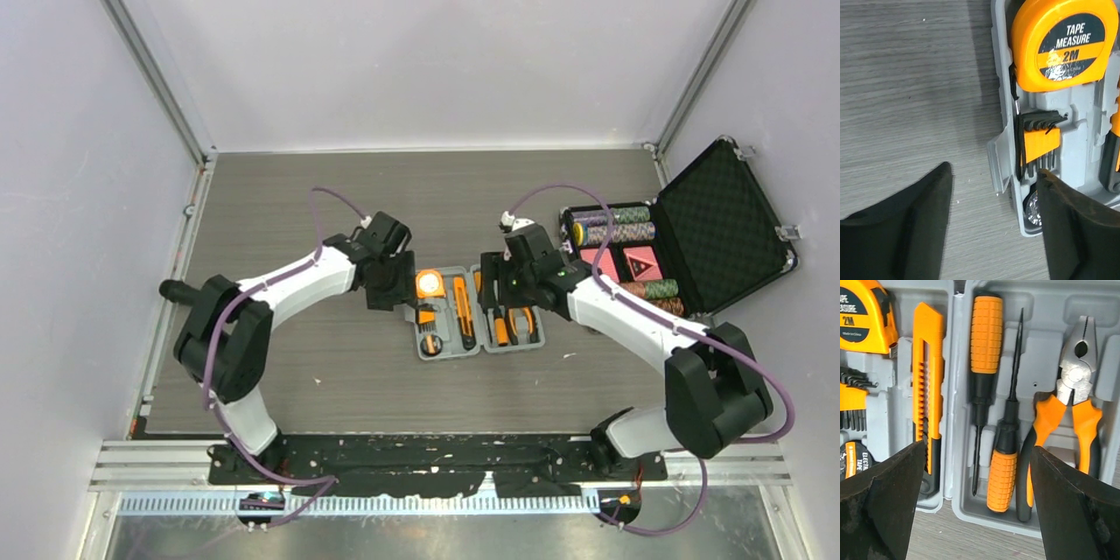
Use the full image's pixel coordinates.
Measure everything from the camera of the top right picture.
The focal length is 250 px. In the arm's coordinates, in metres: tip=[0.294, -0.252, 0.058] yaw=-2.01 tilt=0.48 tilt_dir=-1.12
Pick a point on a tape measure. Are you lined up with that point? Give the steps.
Tape measure: pixel (1063, 41)
Going straight down, the gripper lands at: (987, 158)
Error right in the picture ≈ 0.042 m
Error up in the picture ≈ 0.071 m
Picture right, in the arm's axes = (cos(yaw), sin(yaw)) = (cos(-2.01), sin(-2.01)) = (-0.425, -0.905)
Picture up, in the arm's axes = (-sin(yaw), cos(yaw)) = (0.905, -0.425)
Move = error right * picture right + error up * picture up = 0.042 * (-0.425, -0.905) + 0.071 * (0.905, -0.425) = (0.046, -0.068) m
Target = tip + move = (0.294, -0.252) + (0.046, -0.068) = (0.340, -0.320) m
Length of the move = sqrt(0.046^2 + (-0.068)^2) = 0.082 m
Lined up (within 0.02 m)? 0.082 >= 0.02, so no
